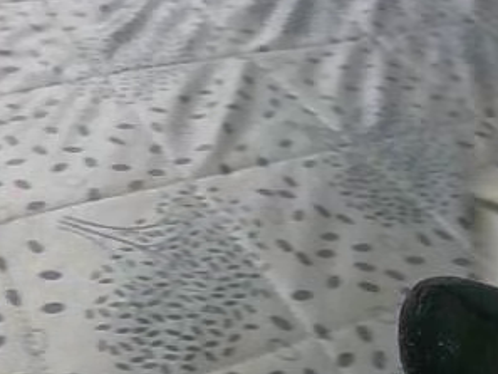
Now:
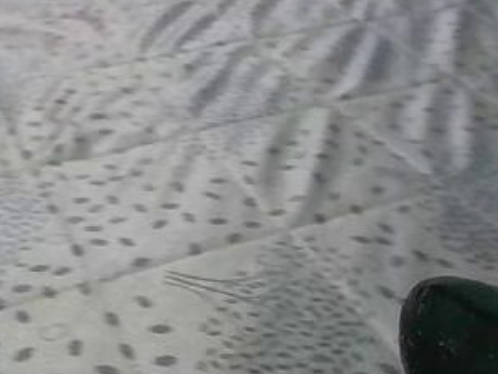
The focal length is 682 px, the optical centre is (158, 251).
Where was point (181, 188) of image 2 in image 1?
[86, 132]
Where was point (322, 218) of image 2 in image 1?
[228, 169]
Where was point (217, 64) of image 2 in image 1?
[134, 7]
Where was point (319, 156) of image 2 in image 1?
[230, 107]
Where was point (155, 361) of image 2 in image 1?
[41, 308]
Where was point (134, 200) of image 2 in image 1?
[35, 142]
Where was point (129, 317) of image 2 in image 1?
[19, 262]
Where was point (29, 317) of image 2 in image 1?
out of view
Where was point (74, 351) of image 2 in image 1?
out of view
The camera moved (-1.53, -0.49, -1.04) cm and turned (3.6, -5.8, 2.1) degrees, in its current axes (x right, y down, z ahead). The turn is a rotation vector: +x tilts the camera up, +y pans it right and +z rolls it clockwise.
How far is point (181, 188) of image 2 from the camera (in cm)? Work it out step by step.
Match in image 1: (86, 132)
Lens distortion: small
Without the rotation = (86, 132) rotated by (-3.6, 5.8, -2.1) degrees = (152, 178)
Disparity in x = 152 - 181 = -29 px
Pixels from centre = 152 - 158 = -6 px
Depth = (focal length * move right - pixels from centre * move ahead) / disparity = (682 * (-1.53) - (-6) * (-1.04)) / (-29) = (-1043.46 - 6.24) / (-29) = -1049.7 / (-29) = 36.2 cm
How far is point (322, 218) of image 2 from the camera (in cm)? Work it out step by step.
Match in image 1: (228, 169)
Lens distortion: small
Without the rotation = (228, 169) rotated by (-3.6, 5.8, -2.1) degrees = (296, 207)
Disparity in x = 296 - 322 = -26 px
Pixels from centre = 296 - 158 = 138 px
Depth = (focal length * move right - pixels from centre * move ahead) / disparity = (682 * (-1.53) - 138 * (-1.04)) / (-26) = (-1043.46 - (-143.52)) / (-26) = -899.94 / (-26) = 34.6 cm
